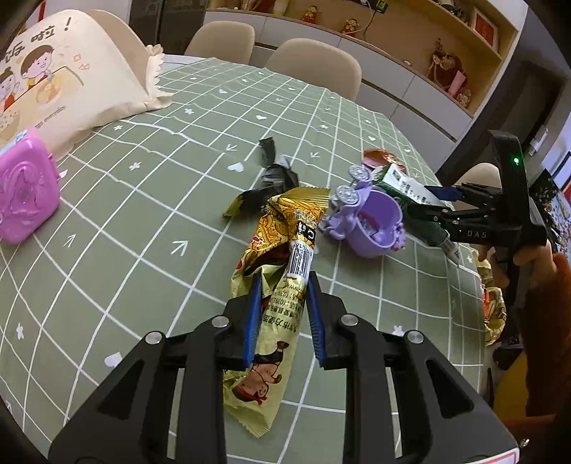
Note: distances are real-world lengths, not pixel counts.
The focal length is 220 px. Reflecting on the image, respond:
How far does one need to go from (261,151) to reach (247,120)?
7.6cm

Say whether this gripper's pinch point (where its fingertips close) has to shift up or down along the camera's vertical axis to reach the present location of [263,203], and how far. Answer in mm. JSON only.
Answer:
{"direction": "up", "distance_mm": 53}

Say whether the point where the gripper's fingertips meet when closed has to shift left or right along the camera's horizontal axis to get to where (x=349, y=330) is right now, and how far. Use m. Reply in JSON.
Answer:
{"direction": "right", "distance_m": 0.024}

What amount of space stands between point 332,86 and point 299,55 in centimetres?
19.8

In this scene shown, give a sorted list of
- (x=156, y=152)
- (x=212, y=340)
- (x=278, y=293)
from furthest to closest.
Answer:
(x=156, y=152)
(x=278, y=293)
(x=212, y=340)

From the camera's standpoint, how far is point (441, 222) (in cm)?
18.7

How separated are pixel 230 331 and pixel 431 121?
1.316 m

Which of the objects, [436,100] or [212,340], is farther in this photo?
[436,100]

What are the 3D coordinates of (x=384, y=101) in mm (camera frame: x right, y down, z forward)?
(533, -664, 927)

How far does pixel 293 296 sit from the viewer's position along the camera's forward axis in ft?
0.324

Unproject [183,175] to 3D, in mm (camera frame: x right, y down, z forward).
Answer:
(-94, -49, 188)

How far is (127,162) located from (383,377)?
25.7 cm

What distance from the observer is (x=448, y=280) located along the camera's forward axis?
0.208 m

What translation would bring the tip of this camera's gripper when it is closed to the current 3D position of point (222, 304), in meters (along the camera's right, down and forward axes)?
(-0.040, 0.016, 0.004)

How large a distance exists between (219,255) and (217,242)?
0.012 meters

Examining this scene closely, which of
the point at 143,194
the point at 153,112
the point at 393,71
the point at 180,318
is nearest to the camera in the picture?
the point at 180,318

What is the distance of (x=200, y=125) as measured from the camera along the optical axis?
244 mm

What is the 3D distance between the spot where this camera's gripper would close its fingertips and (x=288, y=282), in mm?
30

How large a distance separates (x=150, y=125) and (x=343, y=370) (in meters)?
0.329

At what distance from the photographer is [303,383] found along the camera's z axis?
0.116 metres

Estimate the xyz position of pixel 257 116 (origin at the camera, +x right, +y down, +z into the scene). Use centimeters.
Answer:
(-3.8, -16.2, 29.1)

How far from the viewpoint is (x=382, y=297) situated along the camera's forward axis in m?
0.171

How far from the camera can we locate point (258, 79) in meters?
0.411

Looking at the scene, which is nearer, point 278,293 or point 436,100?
point 278,293

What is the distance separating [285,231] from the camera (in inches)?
4.80

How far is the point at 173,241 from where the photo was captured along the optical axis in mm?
150

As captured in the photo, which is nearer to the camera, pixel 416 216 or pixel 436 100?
pixel 416 216
